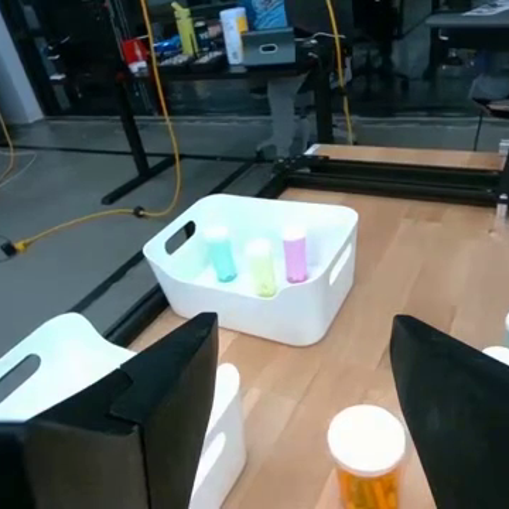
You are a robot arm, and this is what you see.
Q: The white cap at (366, 433), left of the hand or right of it?
A: From what I can see, right.
Q: Which is closest to the pincers, the small bottle at (259, 256) or the white plastic bin at (287, 318)?
A: It's the white plastic bin.
Q: How far back from the lens is the white cap at (366, 433)?
A: The depth is 27.8cm.
Q: Wrist camera view: which way, up or down, to aim the gripper at the white cap at (366, 433)?
A: Needs to go down.
